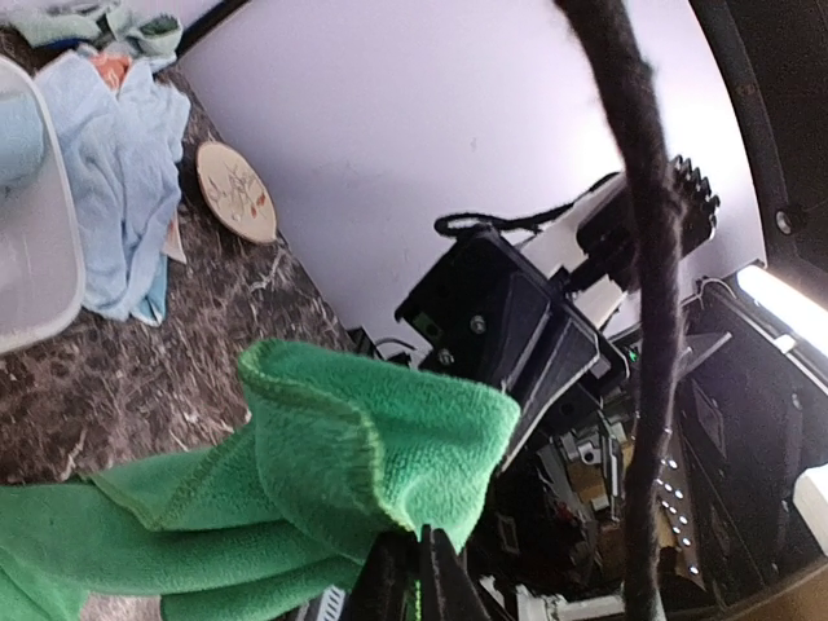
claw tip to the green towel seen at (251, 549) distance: 55 millimeters.
